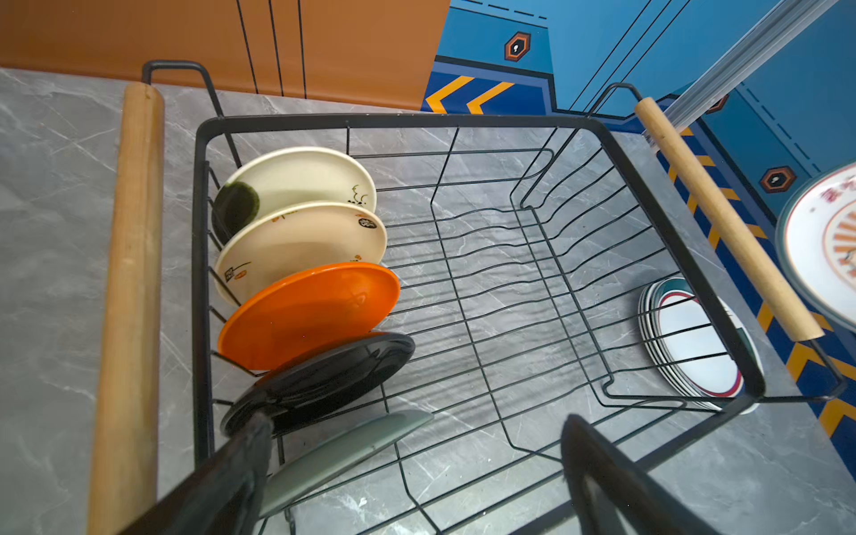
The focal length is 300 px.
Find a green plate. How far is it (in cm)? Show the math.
Location: (352, 445)
Opposite edges: (330, 438), (349, 470)
Size in pixels = √((349 - 330)² + (470 - 438)²) = 37 px
Real size ≈ 2.3 cm
Depth = focal length × real size / size in pixels = 300 × 2.3 / 37 = 18.6 cm
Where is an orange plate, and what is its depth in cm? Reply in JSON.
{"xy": [310, 310], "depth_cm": 25.8}
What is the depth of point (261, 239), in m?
0.243
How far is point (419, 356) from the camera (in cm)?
35.1
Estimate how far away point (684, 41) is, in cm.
54.8
